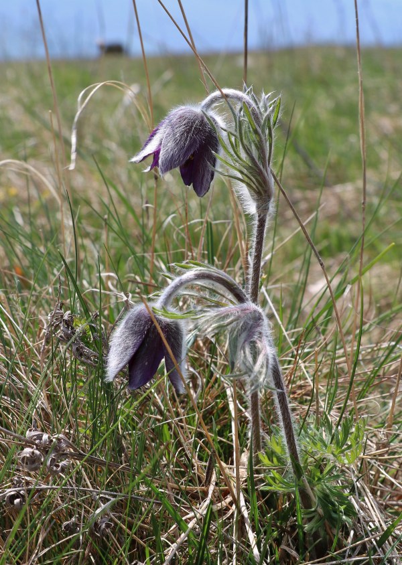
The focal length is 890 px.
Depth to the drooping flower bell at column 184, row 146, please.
About 30.3cm.
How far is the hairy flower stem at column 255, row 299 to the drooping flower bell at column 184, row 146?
About 5.8cm.
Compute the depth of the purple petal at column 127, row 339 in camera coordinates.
About 29.0cm.
